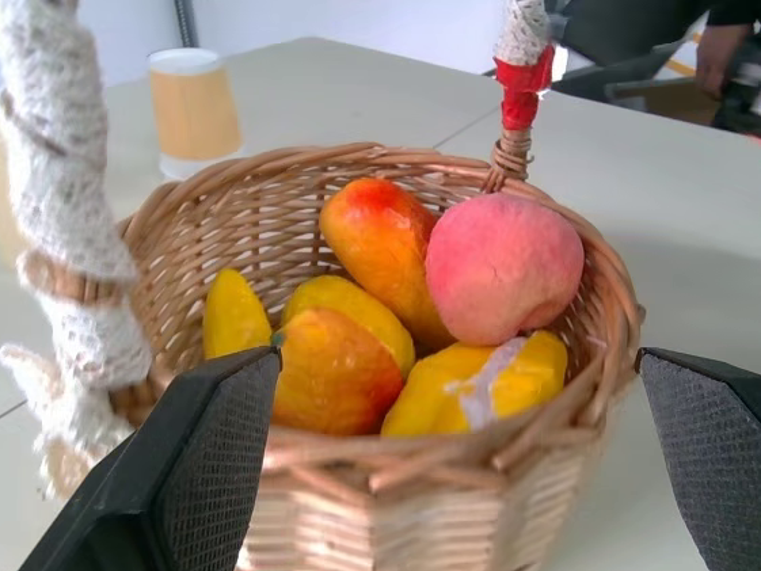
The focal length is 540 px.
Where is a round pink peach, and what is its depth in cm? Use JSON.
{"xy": [505, 267], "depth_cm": 20.3}
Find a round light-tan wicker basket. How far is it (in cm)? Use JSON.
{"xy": [383, 541], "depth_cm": 13.7}
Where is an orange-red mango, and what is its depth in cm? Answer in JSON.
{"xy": [380, 244], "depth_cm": 24.7}
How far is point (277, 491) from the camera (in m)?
0.124
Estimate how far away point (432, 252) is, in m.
0.226
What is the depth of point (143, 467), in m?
0.062
